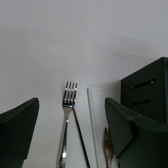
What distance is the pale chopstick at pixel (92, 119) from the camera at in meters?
Somewhere near 0.286 m.
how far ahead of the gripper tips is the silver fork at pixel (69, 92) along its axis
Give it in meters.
0.091 m ahead.
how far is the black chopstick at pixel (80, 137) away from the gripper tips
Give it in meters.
0.153 m in a straight line.
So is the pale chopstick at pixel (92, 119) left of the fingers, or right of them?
I'd say right.
